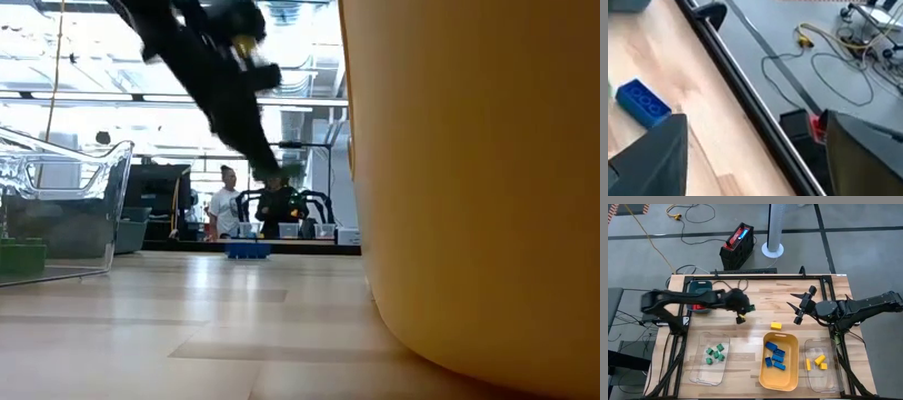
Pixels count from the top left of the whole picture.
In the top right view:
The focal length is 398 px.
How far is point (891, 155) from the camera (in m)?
0.08
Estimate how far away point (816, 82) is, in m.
2.55
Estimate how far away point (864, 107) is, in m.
2.57
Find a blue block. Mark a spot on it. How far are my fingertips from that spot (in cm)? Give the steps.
Where the fingertips would meet: pixel (754, 132), depth ≈ 10.9 cm
Blue block: pixel (642, 102), depth ≈ 48.0 cm
Forward = object depth - fingertip depth = 48.0 - 10.9 = 37.1 cm
Right of the fingertips ≈ -9.8 cm
Down from the fingertips ≈ 2.6 cm
Straight-line distance = sqrt(forward^2 + right^2 + down^2) = sqrt(37.1^2 + (-9.8)^2 + 2.6^2) = 38.5 cm
